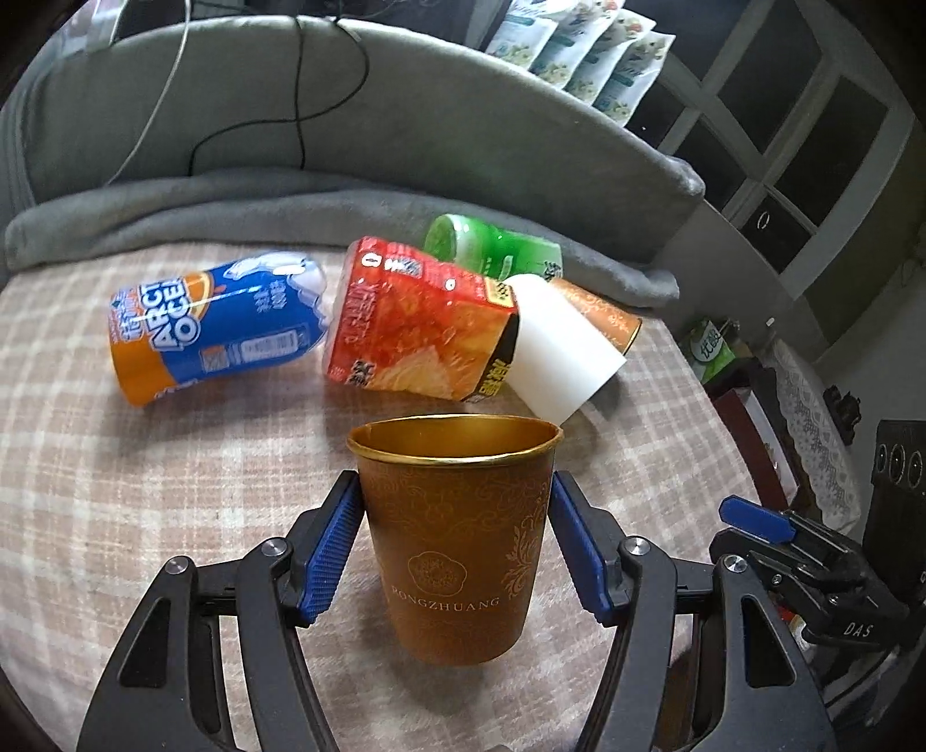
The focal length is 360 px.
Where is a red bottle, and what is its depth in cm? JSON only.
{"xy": [423, 317], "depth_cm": 16.9}
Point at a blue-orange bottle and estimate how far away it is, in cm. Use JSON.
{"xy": [215, 323], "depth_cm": 14.3}
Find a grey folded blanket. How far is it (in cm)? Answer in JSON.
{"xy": [289, 201], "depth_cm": 24.3}
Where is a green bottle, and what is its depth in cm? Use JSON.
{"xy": [492, 249], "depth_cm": 26.8}
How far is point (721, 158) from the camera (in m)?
1.055
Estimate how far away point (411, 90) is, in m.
0.222
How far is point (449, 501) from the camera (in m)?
0.087
